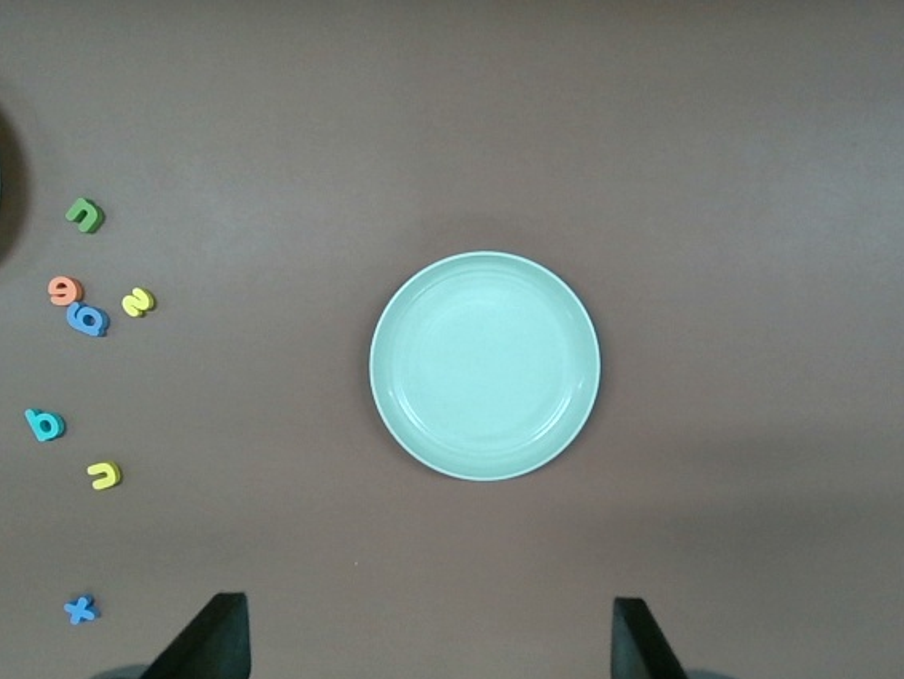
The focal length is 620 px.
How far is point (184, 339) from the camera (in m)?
0.562
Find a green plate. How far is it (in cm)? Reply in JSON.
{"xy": [484, 352], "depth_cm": 55.2}
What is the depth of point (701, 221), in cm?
54.1
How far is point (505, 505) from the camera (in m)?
0.578
